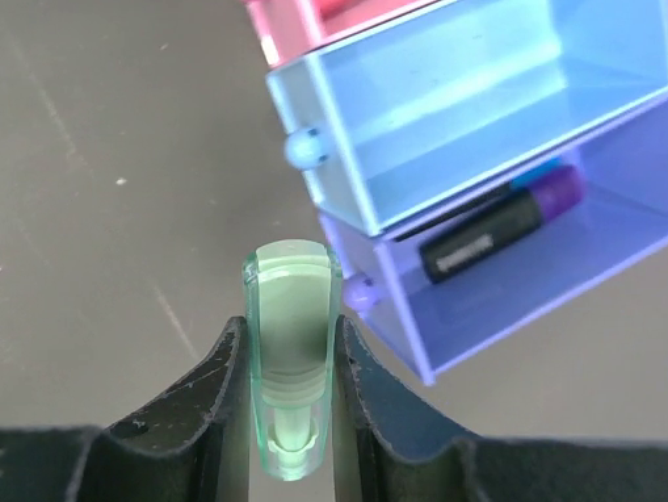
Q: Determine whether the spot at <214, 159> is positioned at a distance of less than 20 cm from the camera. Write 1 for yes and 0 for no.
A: 0
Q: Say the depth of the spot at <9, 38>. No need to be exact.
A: 22 cm.
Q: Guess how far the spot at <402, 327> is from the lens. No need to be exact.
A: 23 cm.
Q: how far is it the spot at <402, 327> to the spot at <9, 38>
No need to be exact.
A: 21 cm.
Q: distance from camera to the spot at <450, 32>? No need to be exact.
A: 28 cm.
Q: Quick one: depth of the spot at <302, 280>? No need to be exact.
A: 13 cm.
